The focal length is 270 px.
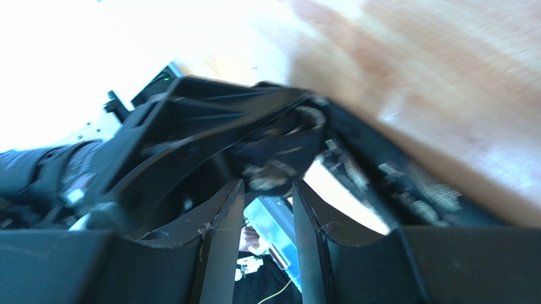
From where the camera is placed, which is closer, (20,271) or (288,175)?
(20,271)

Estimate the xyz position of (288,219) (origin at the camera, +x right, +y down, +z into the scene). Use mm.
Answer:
(33, 102, 408)

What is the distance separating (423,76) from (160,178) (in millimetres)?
116

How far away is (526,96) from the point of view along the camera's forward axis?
0.247 feet

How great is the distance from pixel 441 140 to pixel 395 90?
0.027 meters

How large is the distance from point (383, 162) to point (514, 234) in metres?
0.107

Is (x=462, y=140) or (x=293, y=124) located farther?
(x=293, y=124)

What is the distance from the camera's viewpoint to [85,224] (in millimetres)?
114

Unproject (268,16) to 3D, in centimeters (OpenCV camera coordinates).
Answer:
(0.1, -7.9, 15.9)

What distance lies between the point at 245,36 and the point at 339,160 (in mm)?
113

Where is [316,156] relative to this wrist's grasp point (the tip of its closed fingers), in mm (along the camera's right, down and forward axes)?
(31, -14, 20)

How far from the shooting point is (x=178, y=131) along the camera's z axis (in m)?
0.157

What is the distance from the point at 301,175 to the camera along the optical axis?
16.9 cm

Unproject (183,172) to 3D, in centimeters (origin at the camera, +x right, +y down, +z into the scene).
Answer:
(-4.1, 1.1, 13.6)

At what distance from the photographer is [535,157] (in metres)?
0.082

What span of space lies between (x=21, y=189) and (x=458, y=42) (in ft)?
0.742

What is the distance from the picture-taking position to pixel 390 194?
5.72 inches

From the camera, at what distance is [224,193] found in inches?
4.53

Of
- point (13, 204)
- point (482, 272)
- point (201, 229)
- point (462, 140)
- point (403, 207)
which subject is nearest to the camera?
point (482, 272)

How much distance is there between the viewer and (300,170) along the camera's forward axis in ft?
0.549

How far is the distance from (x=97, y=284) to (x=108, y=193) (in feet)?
0.289

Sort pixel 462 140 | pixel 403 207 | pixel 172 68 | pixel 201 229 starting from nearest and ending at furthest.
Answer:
pixel 201 229, pixel 462 140, pixel 403 207, pixel 172 68

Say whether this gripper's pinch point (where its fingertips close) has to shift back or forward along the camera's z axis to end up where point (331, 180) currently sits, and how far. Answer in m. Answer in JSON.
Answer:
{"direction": "forward", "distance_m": 0.063}

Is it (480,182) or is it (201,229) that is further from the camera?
(480,182)

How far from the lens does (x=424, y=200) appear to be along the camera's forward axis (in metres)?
0.126

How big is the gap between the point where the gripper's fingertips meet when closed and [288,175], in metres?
0.020

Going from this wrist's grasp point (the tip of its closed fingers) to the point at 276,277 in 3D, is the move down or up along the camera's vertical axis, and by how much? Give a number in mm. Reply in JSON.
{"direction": "down", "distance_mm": 398}
